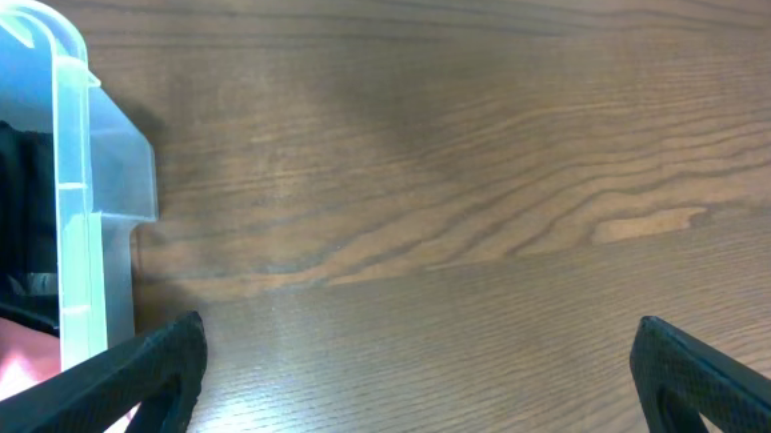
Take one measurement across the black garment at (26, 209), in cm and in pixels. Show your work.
True size ≈ 12.9 cm
Endpoints: (26, 132), (26, 325)
Size in pixels = 325 − 132 = 193 px
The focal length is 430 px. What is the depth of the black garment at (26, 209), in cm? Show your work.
Distance = focal length × true size / size in pixels = 430 × 12.9 / 193 = 28.7 cm
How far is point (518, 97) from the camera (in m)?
0.38
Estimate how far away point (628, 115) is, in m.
0.40
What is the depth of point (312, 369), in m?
0.31
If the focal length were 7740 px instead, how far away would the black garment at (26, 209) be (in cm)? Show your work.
Distance = focal length × true size / size in pixels = 7740 × 12.9 / 193 = 517.3 cm
